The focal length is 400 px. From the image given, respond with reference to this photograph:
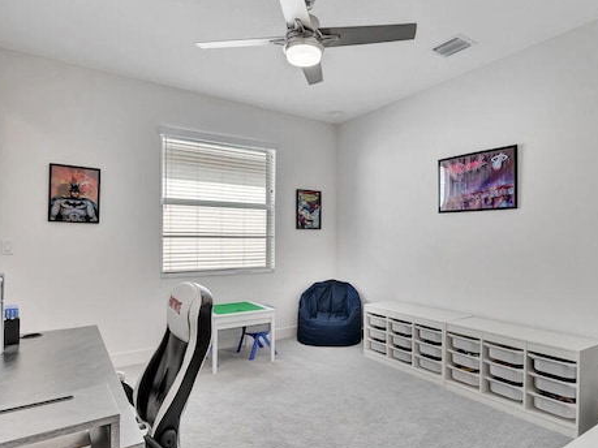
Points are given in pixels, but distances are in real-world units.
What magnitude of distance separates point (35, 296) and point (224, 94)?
263cm

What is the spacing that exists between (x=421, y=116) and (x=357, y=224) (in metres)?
1.54

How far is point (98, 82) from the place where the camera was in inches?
153

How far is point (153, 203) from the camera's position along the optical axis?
4.14 meters

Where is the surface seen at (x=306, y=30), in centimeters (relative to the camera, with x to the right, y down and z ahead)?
(5, -104, 220)

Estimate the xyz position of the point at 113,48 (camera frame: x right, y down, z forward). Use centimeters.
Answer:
(-150, -142, 343)

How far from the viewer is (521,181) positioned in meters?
3.18

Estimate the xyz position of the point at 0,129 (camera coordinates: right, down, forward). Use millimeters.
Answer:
(-2425, -762, 3463)

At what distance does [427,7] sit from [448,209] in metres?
1.82

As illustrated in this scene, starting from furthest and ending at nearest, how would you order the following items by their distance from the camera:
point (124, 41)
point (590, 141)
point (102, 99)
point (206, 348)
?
point (102, 99) > point (124, 41) > point (590, 141) > point (206, 348)

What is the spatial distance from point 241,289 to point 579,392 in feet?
11.0

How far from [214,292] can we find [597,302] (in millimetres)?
3562

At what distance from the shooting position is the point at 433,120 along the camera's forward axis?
3.99 metres

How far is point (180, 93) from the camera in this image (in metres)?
4.30

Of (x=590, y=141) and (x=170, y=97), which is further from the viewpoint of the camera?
(x=170, y=97)

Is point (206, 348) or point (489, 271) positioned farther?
point (489, 271)

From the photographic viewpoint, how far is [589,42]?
275 cm

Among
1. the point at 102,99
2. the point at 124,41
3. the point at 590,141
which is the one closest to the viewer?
the point at 590,141

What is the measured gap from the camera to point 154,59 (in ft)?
11.8

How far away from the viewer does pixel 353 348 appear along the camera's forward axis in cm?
446

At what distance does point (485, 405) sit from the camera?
2.90m

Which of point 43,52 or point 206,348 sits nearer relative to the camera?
point 206,348

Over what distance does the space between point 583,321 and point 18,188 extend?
4580 millimetres
